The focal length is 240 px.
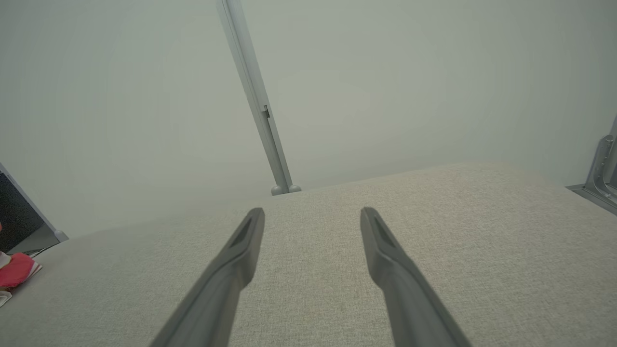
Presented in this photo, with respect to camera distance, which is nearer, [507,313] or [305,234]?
[507,313]

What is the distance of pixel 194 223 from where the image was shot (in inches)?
17.71

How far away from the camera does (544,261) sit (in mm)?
223

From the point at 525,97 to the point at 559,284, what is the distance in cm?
65.4

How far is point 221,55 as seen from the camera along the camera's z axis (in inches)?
24.76

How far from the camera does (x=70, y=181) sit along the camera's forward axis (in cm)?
84.2

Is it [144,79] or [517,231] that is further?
[144,79]

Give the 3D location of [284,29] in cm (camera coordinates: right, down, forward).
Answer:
(-5.9, -40.4, 58.2)

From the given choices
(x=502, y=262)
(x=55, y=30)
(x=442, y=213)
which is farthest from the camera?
(x=55, y=30)

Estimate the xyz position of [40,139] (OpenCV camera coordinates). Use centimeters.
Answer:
(-90.5, -18.0, 76.2)

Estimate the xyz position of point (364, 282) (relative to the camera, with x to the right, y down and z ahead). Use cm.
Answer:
(5.8, 9.2, 24.3)

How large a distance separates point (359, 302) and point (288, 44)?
61.6cm

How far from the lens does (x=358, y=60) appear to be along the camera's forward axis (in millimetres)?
607

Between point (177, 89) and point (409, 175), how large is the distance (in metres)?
0.667

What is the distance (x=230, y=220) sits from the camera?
0.423 metres

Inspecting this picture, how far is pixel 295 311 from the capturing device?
0.232 m

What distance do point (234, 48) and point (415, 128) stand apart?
54.2 centimetres

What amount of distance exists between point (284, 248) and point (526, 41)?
768 millimetres

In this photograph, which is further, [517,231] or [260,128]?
[260,128]

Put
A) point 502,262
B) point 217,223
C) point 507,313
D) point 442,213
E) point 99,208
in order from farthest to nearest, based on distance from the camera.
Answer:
point 99,208
point 217,223
point 442,213
point 502,262
point 507,313

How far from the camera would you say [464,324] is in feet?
0.627

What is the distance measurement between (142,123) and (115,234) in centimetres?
39.8

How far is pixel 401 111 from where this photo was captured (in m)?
0.662
